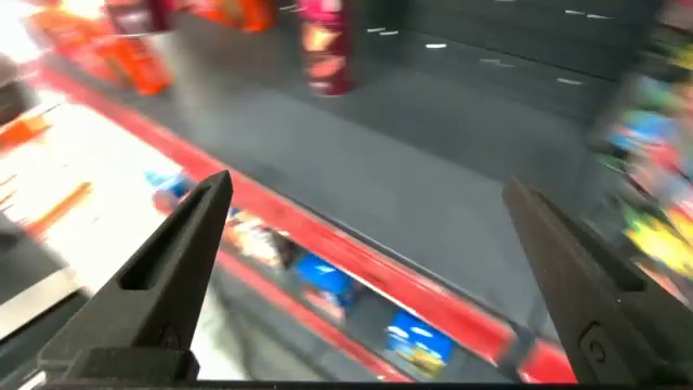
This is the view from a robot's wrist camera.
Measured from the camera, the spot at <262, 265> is 73.9 centimeters away.
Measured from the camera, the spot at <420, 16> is 47.2 centimeters away.
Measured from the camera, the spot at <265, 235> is 65.0 centimeters away.
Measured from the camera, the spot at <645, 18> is 35.4 centimeters away.
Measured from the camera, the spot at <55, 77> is 55.3 centimeters away.
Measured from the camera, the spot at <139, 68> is 48.1 centimeters away.
